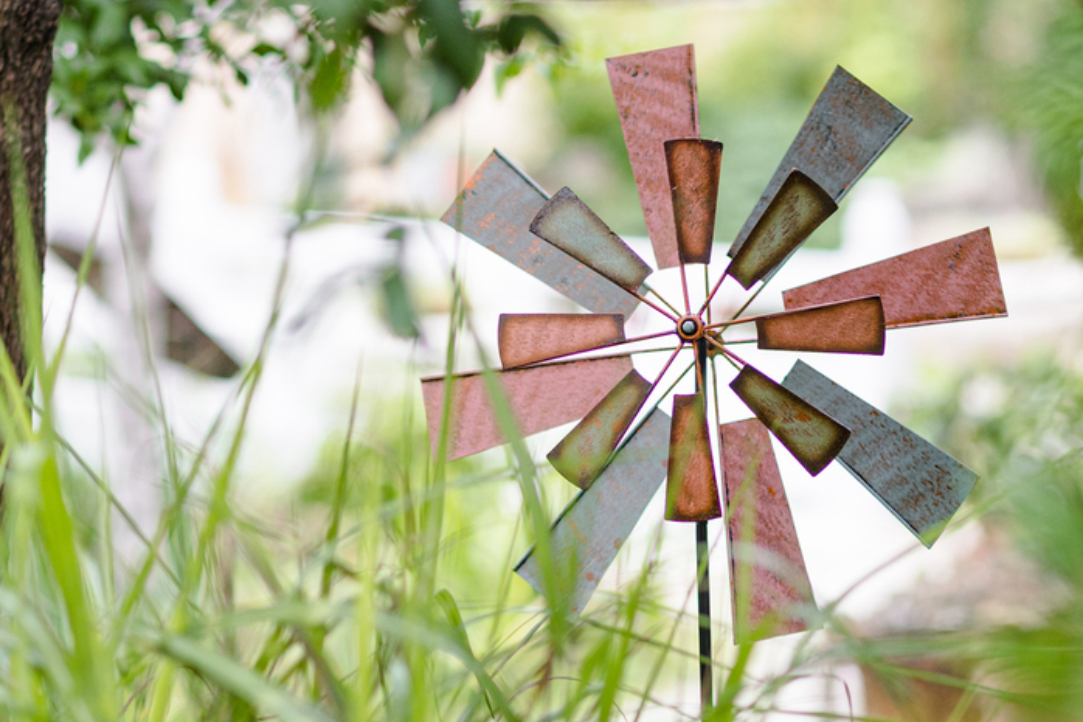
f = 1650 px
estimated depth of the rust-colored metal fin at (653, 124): 4 ft
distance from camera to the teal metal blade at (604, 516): 4 ft
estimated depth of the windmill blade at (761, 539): 4 ft
